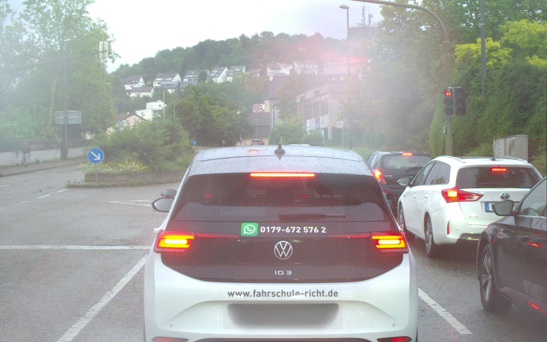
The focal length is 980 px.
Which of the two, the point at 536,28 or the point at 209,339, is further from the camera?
the point at 536,28

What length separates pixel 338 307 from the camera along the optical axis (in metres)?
5.74

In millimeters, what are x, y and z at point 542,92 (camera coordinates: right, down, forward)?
(7831, -2158, 28205)

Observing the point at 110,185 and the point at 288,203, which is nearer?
the point at 288,203

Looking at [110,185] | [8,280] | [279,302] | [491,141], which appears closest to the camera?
[279,302]

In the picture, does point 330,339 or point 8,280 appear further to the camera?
point 8,280

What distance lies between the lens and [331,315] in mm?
5719

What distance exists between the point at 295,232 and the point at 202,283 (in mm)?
652

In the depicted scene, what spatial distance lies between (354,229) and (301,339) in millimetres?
712

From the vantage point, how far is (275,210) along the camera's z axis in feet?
19.1

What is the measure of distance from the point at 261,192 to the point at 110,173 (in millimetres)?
30470

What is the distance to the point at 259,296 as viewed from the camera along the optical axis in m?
5.71

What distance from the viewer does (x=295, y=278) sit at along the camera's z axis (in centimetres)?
576

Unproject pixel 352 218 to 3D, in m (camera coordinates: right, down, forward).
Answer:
(0.48, 0.30, 5.79)

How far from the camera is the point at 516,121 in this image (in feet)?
95.7

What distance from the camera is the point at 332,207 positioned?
5.80 meters

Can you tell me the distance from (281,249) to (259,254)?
130mm

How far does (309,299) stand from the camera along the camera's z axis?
18.7 ft

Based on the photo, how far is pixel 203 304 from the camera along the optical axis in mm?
5740

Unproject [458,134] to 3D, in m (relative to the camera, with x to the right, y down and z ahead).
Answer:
(5.58, -0.98, 29.19)

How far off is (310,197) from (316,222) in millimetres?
152

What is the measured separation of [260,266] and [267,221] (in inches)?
10.7

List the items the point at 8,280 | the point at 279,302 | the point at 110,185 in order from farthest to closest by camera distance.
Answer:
the point at 110,185 > the point at 8,280 > the point at 279,302
